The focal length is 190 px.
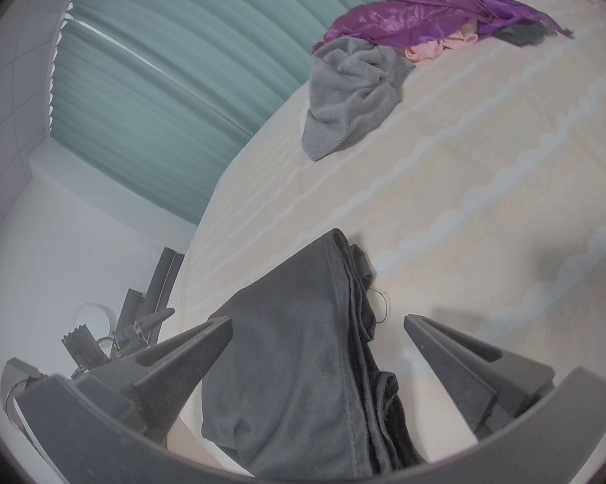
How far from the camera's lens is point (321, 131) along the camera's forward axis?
10.00 inches

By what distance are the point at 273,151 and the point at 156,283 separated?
88.54 inches

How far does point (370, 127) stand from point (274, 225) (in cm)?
20.4

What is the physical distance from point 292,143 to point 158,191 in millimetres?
2320

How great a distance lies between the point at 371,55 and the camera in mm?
174

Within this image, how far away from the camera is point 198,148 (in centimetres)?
152.2

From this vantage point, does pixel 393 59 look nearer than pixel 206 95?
Yes

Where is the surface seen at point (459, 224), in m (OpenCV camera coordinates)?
(0.108, -0.010, 0.106)

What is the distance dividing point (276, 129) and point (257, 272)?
2.073 feet

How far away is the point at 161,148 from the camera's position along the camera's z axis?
147.6 cm

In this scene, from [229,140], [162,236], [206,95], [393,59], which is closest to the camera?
[393,59]

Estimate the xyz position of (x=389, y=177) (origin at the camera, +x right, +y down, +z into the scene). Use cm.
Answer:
(8.5, -6.3, 16.8)

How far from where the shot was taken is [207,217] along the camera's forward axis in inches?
36.33

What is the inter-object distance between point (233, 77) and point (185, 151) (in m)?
0.863

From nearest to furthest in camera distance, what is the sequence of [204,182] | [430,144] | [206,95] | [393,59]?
[430,144]
[393,59]
[206,95]
[204,182]

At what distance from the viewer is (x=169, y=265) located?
2.070 meters

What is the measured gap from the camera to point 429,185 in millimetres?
133

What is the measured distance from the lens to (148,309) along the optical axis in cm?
171.1

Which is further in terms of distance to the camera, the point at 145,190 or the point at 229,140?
the point at 145,190

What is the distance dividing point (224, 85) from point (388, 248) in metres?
1.628

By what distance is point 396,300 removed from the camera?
0.123 metres

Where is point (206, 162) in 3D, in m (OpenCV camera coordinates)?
(-0.961, -0.764, 1.648)

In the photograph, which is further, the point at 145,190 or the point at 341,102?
the point at 145,190
